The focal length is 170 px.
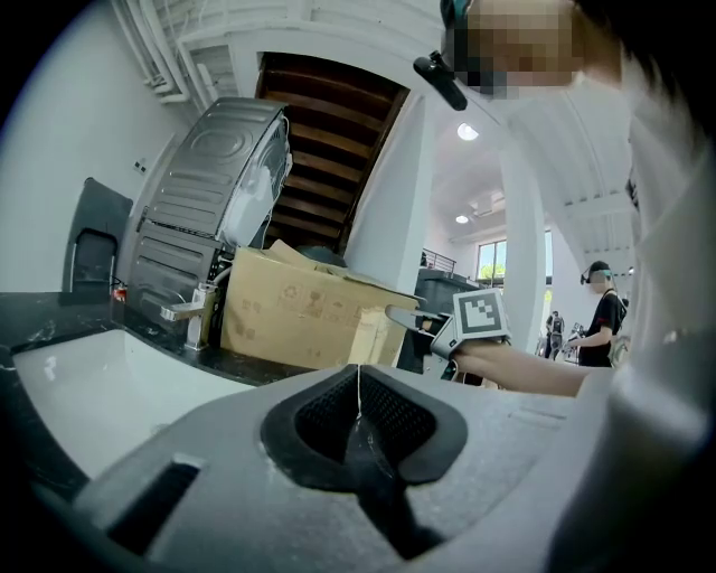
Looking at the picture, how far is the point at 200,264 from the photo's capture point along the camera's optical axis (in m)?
0.555

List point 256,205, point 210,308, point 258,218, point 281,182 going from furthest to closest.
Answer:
point 281,182 → point 258,218 → point 256,205 → point 210,308

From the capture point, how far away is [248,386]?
0.937ft

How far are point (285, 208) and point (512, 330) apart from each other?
2.595 meters

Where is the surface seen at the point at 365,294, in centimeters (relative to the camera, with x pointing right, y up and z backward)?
(1.8, -3.2, -43.4)

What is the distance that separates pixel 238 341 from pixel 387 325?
39.9 cm

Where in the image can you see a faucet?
[192, 319]

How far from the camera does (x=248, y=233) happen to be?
0.789 metres

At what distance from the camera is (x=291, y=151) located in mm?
1059

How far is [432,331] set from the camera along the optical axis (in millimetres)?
249

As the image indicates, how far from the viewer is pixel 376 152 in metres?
1.406

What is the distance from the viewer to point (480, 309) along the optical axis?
198 millimetres

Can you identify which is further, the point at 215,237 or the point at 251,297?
the point at 215,237

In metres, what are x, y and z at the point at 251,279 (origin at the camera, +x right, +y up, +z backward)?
(-0.271, 0.009, -0.387)

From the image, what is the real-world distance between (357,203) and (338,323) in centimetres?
178.5

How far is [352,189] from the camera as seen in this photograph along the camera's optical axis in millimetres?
1811

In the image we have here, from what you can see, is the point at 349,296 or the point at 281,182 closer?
the point at 349,296

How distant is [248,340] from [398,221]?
0.880 m
